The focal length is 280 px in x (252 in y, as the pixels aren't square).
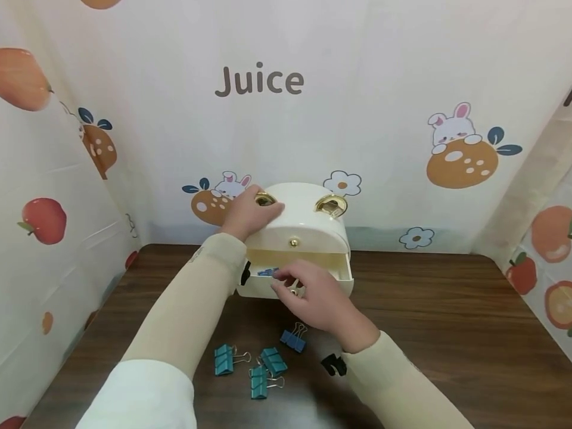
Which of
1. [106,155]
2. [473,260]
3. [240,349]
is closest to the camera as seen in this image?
[240,349]

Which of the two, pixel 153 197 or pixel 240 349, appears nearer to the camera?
pixel 240 349

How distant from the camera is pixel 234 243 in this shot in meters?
0.427

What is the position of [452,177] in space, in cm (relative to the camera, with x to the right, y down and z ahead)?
(37.2, -9.3, 63.1)

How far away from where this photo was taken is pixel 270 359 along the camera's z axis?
0.529 meters

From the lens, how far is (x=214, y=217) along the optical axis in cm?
71.7

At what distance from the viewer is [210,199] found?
0.678m

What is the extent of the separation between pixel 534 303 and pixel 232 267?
2.301 feet

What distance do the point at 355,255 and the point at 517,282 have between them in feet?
1.271

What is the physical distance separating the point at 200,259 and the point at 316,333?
318mm

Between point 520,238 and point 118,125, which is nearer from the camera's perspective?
point 118,125

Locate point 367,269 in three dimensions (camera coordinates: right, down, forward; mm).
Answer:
(218, 164, 751)

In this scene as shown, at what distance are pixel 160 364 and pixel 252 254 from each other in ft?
1.152

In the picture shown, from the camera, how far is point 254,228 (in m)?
0.489

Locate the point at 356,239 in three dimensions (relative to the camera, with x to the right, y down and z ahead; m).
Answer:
(0.195, 0.077, 0.772)

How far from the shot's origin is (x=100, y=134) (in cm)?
60.4

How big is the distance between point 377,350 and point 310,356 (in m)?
0.227

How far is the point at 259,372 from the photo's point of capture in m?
0.513

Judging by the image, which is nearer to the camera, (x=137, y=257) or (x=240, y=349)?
(x=240, y=349)

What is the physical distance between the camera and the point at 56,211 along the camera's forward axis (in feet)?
1.738

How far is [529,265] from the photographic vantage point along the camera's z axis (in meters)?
0.649

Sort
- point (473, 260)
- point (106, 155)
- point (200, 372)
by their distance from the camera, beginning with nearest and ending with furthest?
1. point (200, 372)
2. point (106, 155)
3. point (473, 260)

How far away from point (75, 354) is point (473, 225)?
979mm
